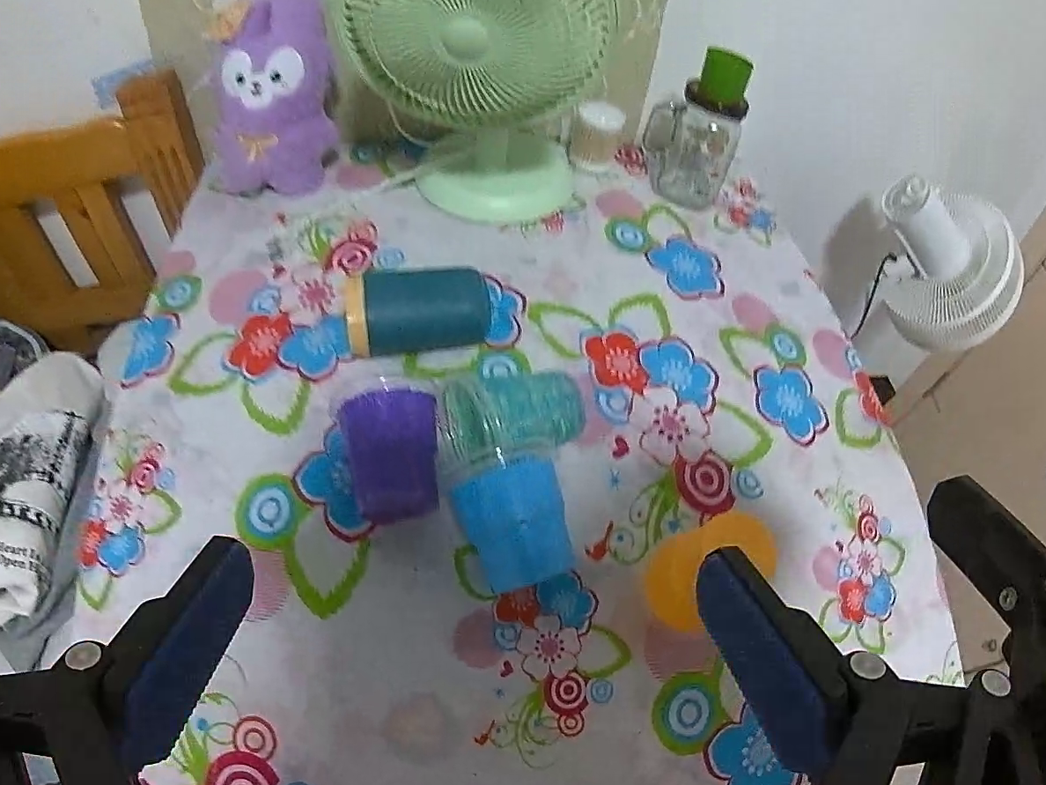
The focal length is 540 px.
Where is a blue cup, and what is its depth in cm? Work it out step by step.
Location: (507, 506)
Opposite edges: (495, 465), (535, 583)
Size in pixels = √((535 − 495)² + (583 − 465)²) = 125 px
Real size ≈ 7.2 cm
Distance from the camera = focal length × real size / size in pixels = 540 × 7.2 / 125 = 31.1 cm
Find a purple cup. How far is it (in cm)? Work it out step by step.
Location: (389, 426)
Opposite edges: (349, 463), (436, 444)
Size in pixels = √((436 − 349)² + (463 − 444)²) = 89 px
Real size ≈ 5.5 cm
Distance from the camera = focal length × real size / size in pixels = 540 × 5.5 / 89 = 33.4 cm
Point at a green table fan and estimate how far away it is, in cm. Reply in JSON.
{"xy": [477, 9], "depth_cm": 31.0}
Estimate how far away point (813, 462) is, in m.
0.388
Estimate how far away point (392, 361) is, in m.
0.428
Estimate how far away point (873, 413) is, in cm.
42.0
